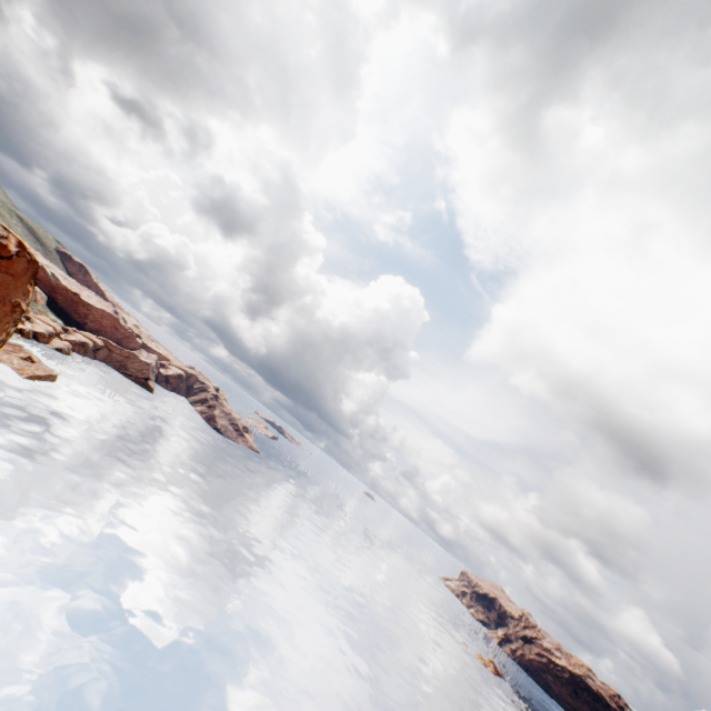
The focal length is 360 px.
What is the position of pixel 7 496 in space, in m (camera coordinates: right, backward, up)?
(-34.47, -35.19, -13.91)

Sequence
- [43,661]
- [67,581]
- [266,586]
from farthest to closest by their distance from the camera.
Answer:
[266,586]
[67,581]
[43,661]

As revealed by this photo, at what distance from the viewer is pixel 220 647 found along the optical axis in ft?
121

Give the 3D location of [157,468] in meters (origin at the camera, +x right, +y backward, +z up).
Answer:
(-36.61, -65.62, -20.82)

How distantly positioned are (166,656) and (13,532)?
57.6 ft

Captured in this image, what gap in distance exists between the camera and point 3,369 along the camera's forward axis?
2311 inches

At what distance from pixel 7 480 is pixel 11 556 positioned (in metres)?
11.2

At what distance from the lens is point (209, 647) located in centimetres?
3575

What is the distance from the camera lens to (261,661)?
39.1 m

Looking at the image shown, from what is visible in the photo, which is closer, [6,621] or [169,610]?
[6,621]

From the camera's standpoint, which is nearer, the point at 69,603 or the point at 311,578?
the point at 69,603

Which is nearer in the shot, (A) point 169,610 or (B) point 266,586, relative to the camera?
(A) point 169,610

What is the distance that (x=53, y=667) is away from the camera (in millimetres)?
24484

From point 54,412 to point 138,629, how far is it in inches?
1642

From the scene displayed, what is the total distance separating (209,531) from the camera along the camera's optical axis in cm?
5762

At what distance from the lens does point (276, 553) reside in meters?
68.1

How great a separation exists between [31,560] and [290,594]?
38216mm

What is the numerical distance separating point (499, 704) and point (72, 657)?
3651 inches

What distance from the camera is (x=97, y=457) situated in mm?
54062

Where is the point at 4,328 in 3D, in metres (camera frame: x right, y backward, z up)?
(-45.26, -45.91, 3.51)

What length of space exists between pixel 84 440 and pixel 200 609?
3368cm

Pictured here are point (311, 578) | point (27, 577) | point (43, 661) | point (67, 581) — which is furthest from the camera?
point (311, 578)

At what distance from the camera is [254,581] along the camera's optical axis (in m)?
53.4
